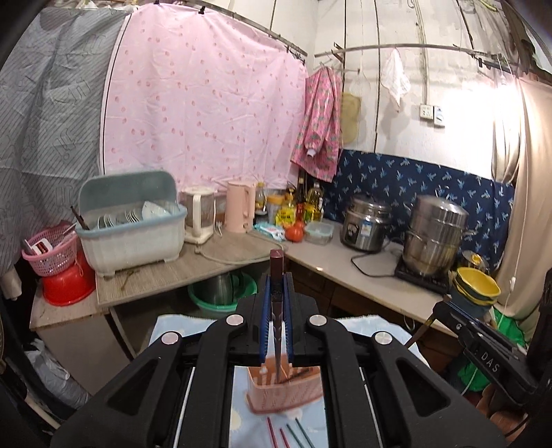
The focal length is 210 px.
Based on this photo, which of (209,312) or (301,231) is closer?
(209,312)

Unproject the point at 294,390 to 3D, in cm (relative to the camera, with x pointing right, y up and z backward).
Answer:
(3.2, -28.7, -28.0)

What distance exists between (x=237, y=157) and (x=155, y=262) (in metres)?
0.683

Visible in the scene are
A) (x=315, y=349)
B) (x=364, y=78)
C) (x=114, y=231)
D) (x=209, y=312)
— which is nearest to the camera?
(x=315, y=349)

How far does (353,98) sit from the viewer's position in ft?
4.054

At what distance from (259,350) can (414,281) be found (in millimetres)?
930

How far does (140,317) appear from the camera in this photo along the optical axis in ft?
2.563

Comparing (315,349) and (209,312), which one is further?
(209,312)

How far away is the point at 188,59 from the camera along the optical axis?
66.4cm

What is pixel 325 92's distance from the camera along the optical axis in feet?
3.774

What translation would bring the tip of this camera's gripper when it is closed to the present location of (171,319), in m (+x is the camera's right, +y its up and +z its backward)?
(-0.297, -0.237, -0.373)

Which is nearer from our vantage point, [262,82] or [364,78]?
[262,82]

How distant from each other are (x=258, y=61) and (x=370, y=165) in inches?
35.64

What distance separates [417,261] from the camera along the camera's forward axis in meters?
0.748

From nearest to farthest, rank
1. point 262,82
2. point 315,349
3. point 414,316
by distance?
point 315,349
point 414,316
point 262,82

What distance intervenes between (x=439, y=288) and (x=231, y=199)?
1.046 m

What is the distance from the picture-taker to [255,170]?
1.213m

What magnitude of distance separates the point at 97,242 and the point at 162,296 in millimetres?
561

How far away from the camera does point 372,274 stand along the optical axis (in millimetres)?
838

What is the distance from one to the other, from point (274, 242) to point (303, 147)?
63.0cm

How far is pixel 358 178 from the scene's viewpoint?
126.0 centimetres

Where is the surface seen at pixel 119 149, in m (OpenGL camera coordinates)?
(-0.624, 0.296, -0.637)

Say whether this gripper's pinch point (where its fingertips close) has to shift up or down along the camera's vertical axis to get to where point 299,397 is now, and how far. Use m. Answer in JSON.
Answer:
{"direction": "down", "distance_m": 0.296}

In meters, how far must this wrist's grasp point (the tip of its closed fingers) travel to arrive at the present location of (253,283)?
0.957

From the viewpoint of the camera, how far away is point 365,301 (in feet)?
2.549

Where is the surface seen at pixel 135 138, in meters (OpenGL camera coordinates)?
(-0.573, 0.348, -0.670)

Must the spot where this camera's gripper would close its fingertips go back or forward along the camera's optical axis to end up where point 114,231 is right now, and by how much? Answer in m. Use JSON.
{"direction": "forward", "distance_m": 0.365}
